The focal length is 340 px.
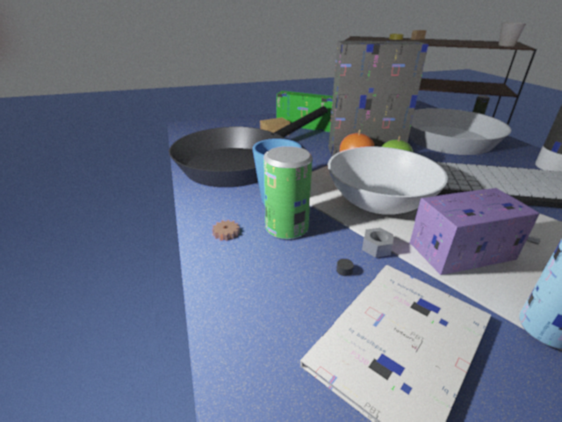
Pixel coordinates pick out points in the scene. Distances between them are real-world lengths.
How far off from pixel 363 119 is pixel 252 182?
275 mm

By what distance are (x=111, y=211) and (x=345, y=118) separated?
163.3cm

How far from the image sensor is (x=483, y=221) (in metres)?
0.40

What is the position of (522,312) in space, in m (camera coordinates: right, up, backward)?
(0.260, -0.109, -0.363)

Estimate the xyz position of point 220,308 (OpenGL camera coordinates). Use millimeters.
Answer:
(-69, -111, -386)

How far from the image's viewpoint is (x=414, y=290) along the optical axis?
39.7 centimetres

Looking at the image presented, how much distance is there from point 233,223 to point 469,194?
13.12 inches

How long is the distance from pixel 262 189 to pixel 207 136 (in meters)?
0.28

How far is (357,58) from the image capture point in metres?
0.64

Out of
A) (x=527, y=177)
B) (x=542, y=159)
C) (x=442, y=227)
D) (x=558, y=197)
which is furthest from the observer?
(x=542, y=159)

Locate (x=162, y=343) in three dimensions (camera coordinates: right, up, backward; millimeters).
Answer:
(-417, -463, -1179)

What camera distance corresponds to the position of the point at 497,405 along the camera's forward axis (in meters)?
0.29

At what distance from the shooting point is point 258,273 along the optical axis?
17.08 inches

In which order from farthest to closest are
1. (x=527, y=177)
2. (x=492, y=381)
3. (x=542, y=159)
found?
(x=542, y=159) > (x=527, y=177) > (x=492, y=381)

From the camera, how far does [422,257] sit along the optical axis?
45.9 centimetres

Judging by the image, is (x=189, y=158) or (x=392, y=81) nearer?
(x=392, y=81)

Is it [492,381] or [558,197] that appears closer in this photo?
[492,381]

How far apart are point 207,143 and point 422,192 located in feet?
1.53

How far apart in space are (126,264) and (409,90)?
53.87 inches

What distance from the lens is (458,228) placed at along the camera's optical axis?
1.277ft

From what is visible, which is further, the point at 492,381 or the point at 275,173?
the point at 275,173

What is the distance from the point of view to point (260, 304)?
0.39m

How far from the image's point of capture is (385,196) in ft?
1.57
